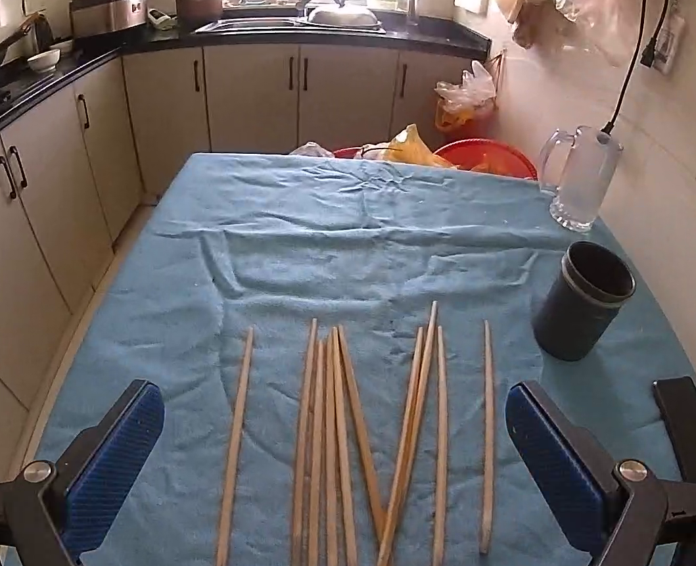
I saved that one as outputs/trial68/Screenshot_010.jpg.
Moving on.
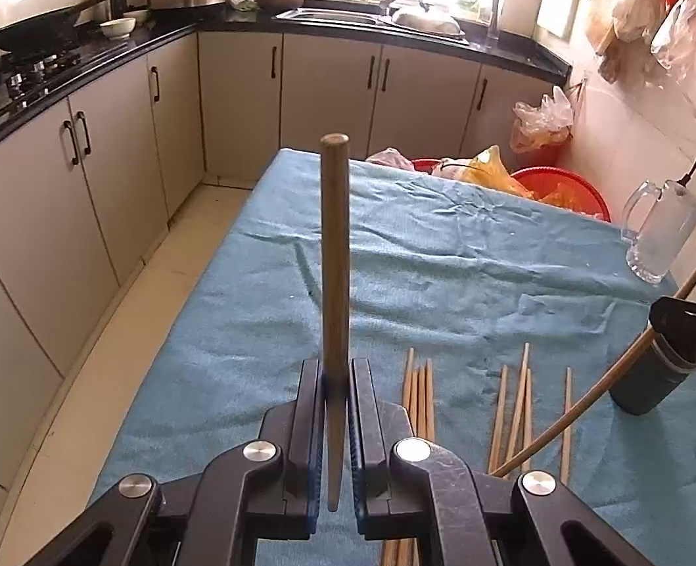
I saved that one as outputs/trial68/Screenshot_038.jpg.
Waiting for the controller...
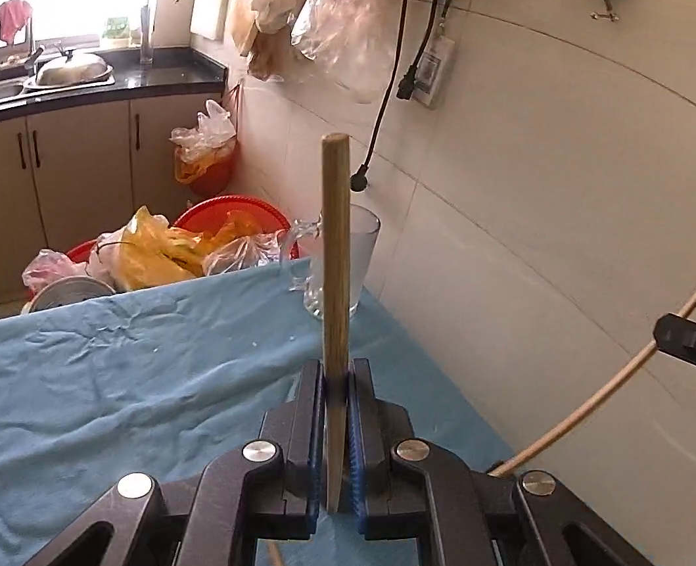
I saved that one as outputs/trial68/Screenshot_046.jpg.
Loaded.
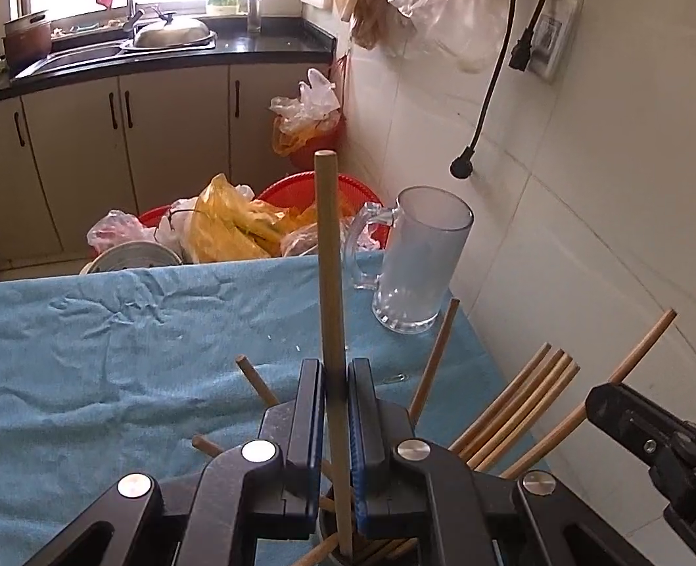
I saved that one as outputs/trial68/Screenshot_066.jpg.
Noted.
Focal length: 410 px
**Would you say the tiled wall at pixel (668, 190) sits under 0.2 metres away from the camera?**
no

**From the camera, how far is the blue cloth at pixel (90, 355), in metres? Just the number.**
0.364

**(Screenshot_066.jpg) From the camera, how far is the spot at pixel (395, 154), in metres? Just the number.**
0.866

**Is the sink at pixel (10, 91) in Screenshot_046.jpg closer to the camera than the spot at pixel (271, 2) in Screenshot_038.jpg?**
yes

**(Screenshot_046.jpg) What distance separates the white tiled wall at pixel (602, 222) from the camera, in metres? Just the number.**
0.418

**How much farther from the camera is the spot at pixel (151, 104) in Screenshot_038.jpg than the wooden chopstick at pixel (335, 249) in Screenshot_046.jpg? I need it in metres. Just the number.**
1.023

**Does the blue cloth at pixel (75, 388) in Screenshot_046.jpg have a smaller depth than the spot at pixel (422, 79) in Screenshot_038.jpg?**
yes

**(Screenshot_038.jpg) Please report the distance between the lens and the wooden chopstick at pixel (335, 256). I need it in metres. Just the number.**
0.097

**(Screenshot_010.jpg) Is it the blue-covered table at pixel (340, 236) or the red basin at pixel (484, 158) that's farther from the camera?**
red basin

